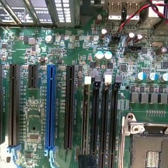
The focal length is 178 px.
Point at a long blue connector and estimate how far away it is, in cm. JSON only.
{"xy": [49, 108], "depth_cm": 19.1}
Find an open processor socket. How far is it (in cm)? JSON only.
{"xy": [154, 153], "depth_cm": 19.6}
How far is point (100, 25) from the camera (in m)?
0.191
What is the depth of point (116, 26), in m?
0.190
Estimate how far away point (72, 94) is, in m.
0.192
